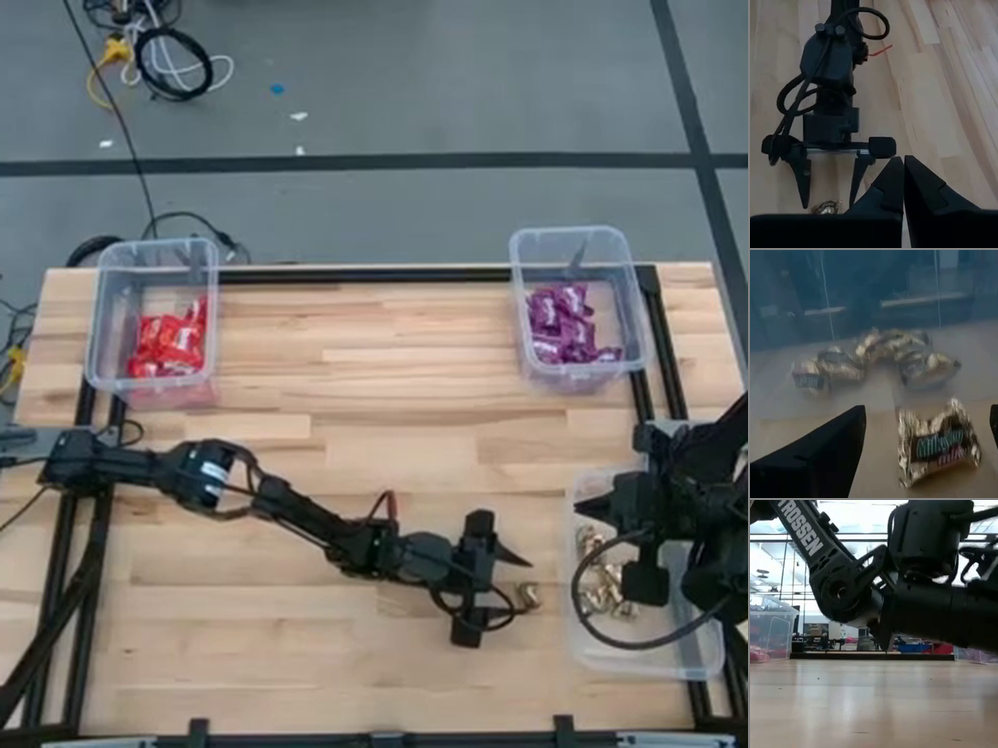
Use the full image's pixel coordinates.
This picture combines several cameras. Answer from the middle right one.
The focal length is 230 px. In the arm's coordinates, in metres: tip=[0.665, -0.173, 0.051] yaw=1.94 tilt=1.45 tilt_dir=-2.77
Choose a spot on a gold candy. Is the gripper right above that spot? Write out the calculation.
Gold candy: pixel (938, 440)
Where the gripper would land: (926, 431)
Offset right in the picture ≈ 0.005 m
Offset up in the picture ≈ -0.004 m
Picture right, in the arm's axes = (cos(yaw), sin(yaw)) = (cos(1.94), sin(1.94)) = (-0.361, 0.933)
Picture up, in the arm's axes = (-sin(yaw), cos(yaw)) = (-0.933, -0.361)
Move = offset right · picture right + offset up · picture up = 0.005 · (-0.361, 0.933) + (-0.004) · (-0.933, -0.361) = (0.002, 0.006) m
New position = tip + move = (0.665, -0.173) + (0.002, 0.006) = (0.667, -0.167) m
Length of the move = √(0.002² + 0.006²) = 0.006 m
Lined up (within 0.02 m)? 0.006 < 0.02, so yes
